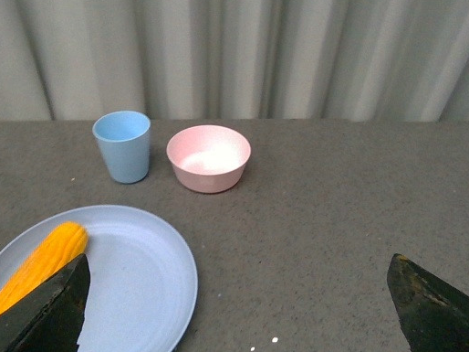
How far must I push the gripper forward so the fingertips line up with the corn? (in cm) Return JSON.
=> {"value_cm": 22.9}
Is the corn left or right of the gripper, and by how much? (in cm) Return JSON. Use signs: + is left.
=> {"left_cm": 15.7}
